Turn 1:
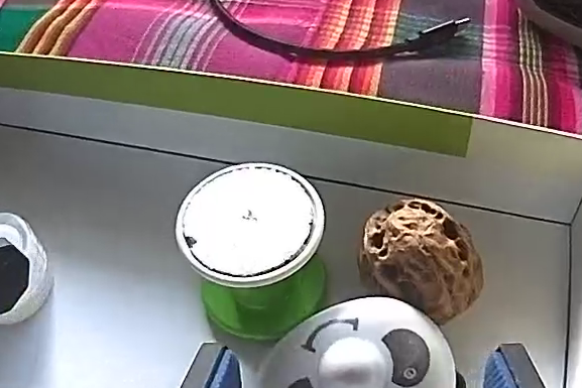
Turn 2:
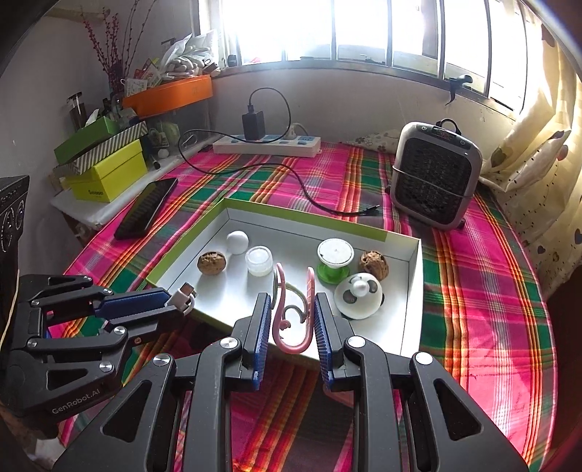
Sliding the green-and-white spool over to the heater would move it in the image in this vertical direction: up.
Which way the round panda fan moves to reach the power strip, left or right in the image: left.
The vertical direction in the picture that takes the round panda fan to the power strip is up.
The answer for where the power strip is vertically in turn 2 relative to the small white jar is up.
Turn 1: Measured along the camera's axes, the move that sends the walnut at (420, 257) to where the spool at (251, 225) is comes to 1.5 inches to the left, 0.3 inches up and 0.1 inches back.
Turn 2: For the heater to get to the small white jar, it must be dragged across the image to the left.
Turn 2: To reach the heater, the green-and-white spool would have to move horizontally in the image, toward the right.
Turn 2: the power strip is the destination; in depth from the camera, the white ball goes farther
